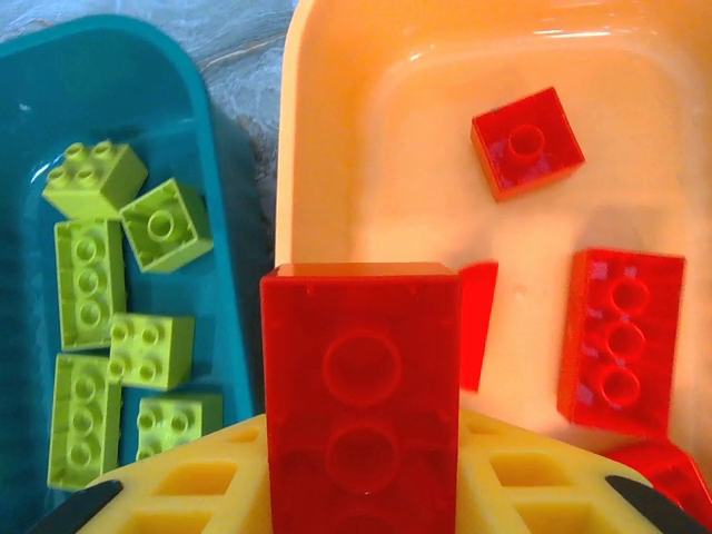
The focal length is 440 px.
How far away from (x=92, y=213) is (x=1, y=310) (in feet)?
0.245

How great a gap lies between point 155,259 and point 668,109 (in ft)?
0.738

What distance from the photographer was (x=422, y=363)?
6.2 centimetres

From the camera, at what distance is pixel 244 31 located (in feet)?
0.722

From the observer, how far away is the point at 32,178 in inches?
9.24

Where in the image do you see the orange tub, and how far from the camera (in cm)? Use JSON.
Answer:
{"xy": [378, 101], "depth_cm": 18.6}

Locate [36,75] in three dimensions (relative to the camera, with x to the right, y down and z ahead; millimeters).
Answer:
(-134, -80, 179)

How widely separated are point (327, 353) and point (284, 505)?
0.96 inches

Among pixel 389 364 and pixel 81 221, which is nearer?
pixel 389 364

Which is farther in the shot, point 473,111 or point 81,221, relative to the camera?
point 81,221

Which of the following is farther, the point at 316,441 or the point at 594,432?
the point at 594,432

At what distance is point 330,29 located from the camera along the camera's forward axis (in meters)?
0.148

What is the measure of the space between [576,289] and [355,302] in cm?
13.4

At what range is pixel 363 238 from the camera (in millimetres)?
188

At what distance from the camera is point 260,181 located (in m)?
0.212

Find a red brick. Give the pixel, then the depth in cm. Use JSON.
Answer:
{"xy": [363, 368], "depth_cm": 6.2}

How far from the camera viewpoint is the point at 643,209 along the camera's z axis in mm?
171

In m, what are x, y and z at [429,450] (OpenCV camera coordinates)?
(0.011, 0.027, 0.063)

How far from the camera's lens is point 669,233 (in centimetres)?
16.9

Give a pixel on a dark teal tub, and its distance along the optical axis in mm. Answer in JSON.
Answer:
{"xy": [134, 89], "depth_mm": 194}
